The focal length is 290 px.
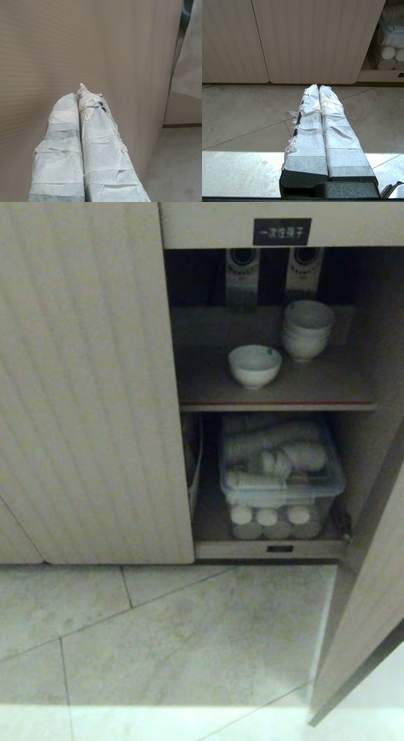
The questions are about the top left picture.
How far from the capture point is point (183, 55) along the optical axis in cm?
54.2

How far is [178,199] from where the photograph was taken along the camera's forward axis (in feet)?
2.59

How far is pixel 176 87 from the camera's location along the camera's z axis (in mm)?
636

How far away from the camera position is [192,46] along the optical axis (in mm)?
525

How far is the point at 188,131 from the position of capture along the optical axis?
2.869ft

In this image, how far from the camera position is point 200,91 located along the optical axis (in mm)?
646

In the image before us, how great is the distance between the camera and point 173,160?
84.1cm

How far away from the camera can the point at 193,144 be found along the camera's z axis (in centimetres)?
85.6
